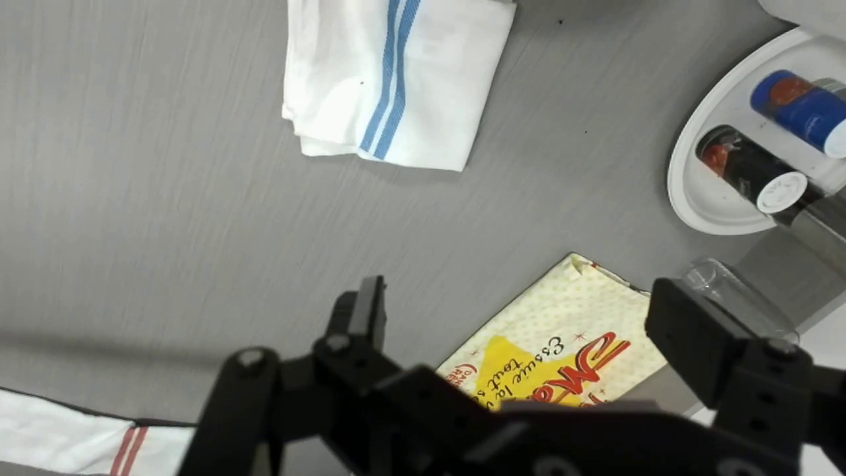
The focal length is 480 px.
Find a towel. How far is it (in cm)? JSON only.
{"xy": [392, 60], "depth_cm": 36.7}
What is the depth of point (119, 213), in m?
0.43
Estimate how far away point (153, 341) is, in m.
0.54
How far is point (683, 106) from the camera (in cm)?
44.8
